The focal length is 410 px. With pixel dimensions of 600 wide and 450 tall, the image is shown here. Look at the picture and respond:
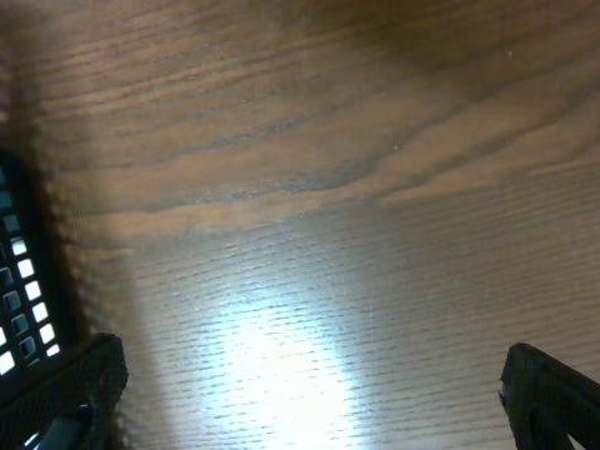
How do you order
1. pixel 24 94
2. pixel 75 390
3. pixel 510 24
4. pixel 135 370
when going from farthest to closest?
pixel 135 370, pixel 24 94, pixel 510 24, pixel 75 390

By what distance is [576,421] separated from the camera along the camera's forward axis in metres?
0.070

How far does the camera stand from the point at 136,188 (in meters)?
0.224

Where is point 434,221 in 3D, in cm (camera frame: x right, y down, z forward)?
(7.1, -0.2, 21.1)

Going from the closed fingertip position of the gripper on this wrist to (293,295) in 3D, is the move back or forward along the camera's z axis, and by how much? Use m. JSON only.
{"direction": "forward", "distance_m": 0.132}

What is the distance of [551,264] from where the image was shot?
0.209m

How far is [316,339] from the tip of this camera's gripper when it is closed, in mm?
139

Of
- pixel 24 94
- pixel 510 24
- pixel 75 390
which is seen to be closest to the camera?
pixel 75 390

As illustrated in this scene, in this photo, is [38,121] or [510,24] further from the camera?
[38,121]

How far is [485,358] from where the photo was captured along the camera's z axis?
22.2 cm

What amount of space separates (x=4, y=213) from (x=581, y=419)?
0.243 m

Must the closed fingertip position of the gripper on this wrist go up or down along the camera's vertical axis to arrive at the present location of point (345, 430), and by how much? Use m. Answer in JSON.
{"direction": "down", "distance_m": 0.087}

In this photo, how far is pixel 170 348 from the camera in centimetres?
24.1

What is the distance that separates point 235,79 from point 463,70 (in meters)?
0.113

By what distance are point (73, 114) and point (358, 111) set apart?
15.2 centimetres

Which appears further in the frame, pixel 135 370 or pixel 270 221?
pixel 135 370

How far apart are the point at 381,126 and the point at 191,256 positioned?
125mm

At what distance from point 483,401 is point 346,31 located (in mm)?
214

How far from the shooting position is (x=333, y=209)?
0.215m

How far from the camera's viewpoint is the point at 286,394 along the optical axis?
23.9 centimetres

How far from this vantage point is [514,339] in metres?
0.218

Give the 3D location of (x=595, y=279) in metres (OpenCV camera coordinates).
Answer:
(0.156, 0.029, 0.208)

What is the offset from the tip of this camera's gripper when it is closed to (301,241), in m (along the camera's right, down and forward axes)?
(-0.001, -0.025, 0.125)

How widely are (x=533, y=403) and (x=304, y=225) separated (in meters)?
0.148

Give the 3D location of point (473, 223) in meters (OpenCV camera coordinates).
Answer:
(0.091, -0.001, 0.209)

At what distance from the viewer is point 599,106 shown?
7.56 inches

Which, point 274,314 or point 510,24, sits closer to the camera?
point 510,24
